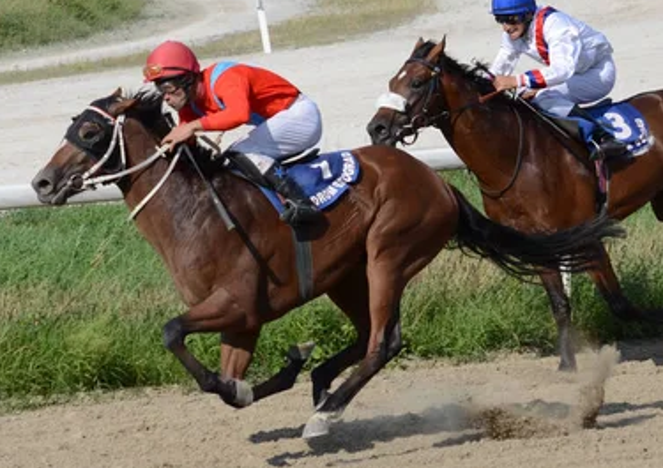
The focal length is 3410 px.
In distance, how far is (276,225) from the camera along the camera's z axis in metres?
14.4

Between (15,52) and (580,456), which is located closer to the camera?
(580,456)

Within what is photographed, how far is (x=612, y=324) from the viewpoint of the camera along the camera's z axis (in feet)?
59.9

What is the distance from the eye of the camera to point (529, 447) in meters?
14.2

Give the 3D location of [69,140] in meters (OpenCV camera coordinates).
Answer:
(-1.06, -0.38, 13.88)

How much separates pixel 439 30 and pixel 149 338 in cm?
2613

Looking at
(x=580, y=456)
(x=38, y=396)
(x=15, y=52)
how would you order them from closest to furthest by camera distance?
(x=580, y=456) < (x=38, y=396) < (x=15, y=52)

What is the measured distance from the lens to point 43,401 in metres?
16.1

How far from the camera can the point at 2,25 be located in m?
44.9

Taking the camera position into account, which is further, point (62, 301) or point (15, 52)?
point (15, 52)

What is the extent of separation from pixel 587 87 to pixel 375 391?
98.2 inches

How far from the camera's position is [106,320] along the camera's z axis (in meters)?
16.7

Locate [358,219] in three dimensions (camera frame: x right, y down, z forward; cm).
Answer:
(11, -6, 1470)

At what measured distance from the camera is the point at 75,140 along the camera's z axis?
13837 millimetres

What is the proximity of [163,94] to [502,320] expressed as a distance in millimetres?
4128

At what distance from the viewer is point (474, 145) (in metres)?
17.0

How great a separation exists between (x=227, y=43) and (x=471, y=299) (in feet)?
79.2

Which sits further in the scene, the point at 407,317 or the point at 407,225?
the point at 407,317

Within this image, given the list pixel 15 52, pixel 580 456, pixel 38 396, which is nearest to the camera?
pixel 580 456

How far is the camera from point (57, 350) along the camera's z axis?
1645cm

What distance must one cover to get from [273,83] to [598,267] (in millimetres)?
2774

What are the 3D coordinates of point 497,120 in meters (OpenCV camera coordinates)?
(0.83, -0.57, 17.11)

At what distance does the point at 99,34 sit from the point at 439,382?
29234mm
